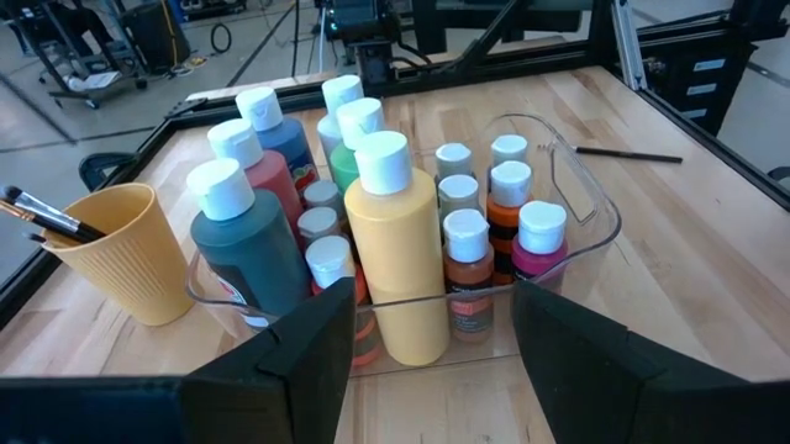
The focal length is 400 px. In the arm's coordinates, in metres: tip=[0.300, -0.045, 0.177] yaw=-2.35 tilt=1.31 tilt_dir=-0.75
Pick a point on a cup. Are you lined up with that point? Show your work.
Cup: pixel (130, 263)
Where the gripper would land if it went straight down: below the picture
Error right in the picture ≈ -0.226 m
Error up in the picture ≈ 0.152 m
Picture right, in the arm's axes = (cos(yaw), sin(yaw)) = (cos(-2.35), sin(-2.35)) = (-0.703, -0.711)
Picture up, in the arm's axes = (-sin(yaw), cos(yaw)) = (0.711, -0.703)
Move = error right * picture right + error up * picture up = -0.226 * (-0.703, -0.711) + 0.152 * (0.711, -0.703) = (0.267, 0.054) m
Goal = tip + move = (0.300, -0.045) + (0.267, 0.054) = (0.567, 0.009) m
Length of the move = sqrt(0.267^2 + 0.054^2) = 0.272 m
Lined up (within 0.02 m)? 0.272 >= 0.02, so no
